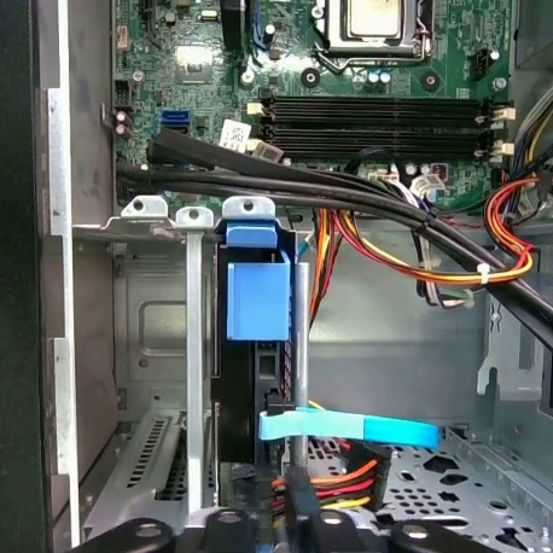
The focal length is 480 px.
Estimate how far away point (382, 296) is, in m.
0.322
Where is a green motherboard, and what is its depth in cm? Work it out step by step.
Location: (172, 57)
Edges: (118, 80), (506, 80)
Size in the image = 506 - 118 = 388 px
Actual size ≈ 24.0 cm
Distance from the camera = focal length × actual size / size in the image = 480 × 24.0 / 388 = 29.7 cm
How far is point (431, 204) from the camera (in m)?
0.280
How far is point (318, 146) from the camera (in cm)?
29.1
